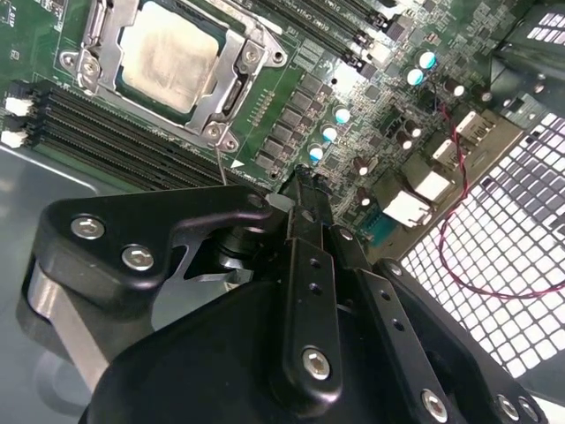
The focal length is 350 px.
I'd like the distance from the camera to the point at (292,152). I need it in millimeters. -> 209 millimeters
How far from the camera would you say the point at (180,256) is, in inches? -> 3.7 inches
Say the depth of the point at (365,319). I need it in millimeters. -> 85 millimeters
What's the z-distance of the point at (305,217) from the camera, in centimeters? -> 11.9 centimeters
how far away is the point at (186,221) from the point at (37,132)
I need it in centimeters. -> 16.3 centimeters
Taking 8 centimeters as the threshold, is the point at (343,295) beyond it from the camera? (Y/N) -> Y
